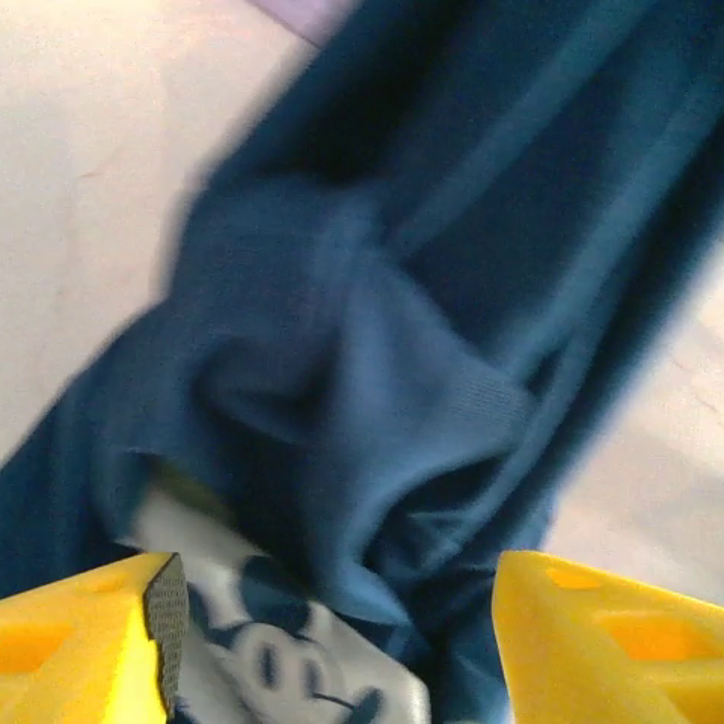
The fingertips will meet the navy cloth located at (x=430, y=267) after a gripper-frame move of 1.9 cm to the right, 3.6 cm up and 4.9 cm forward.
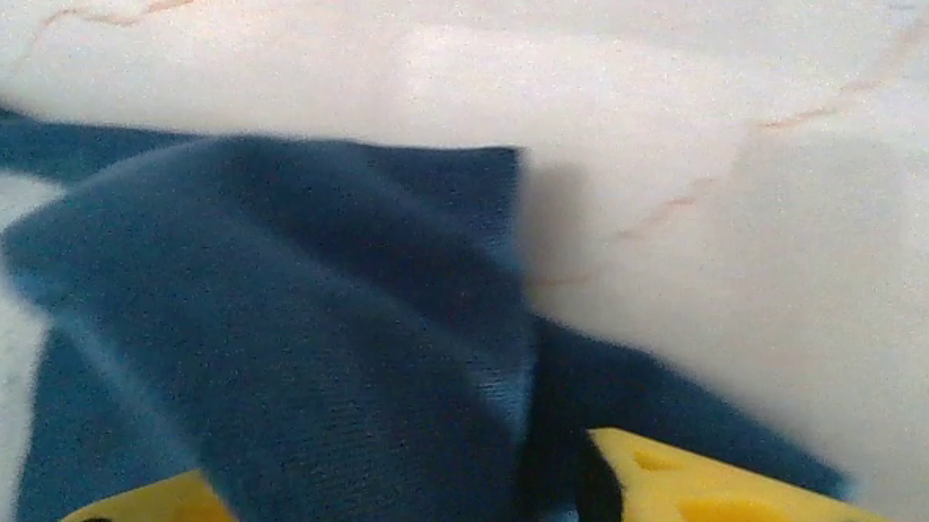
The fingertips will meet the navy cloth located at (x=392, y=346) after a gripper-frame move of 1.1 cm to the left, 2.2 cm up and 0.3 cm back.
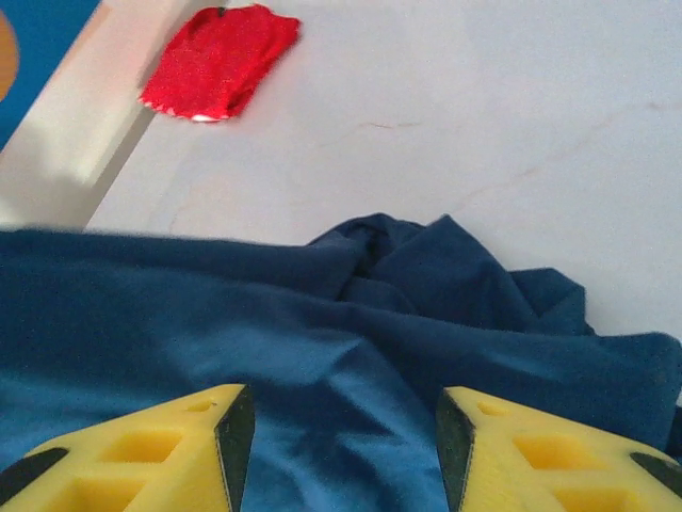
The fingertips will meet the cloth located at (x=354, y=405) after a gripper-frame move of 0.4 cm to the right, 5.9 cm down and 5.6 cm forward.
